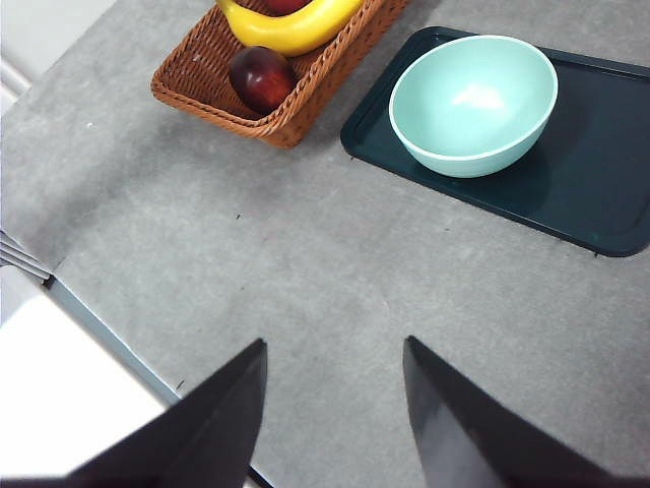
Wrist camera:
Tell me the along-axis distance from the gripper's tips to the plum. Give it in centimeters. Leave out the unit. -> 35.8
Estimate the vertical offset, in the tool frame, from the end-effector axis to the plum. Give it in centimeters. Leave out the unit. Positive means down. -> -5.8
What's the lateral misalignment of the bowl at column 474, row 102 relative to the jaws? Give it in centimeters. Leave out the unit. Use signs: + is right. -> +12.1
On which side, left or right, of the fingers is the plum? -> left
What is the depth gap between the gripper fingertips and the bowl, along the approach direction only? Give it in centimeters. Leave out the unit. -> 30.7
